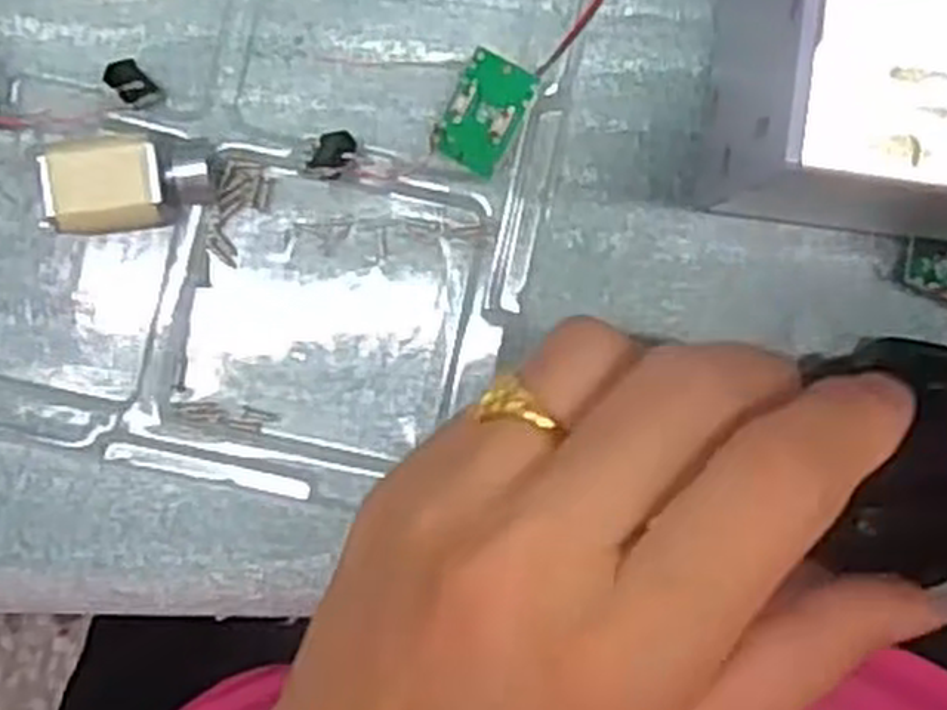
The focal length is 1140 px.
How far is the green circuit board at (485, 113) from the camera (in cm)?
25.8
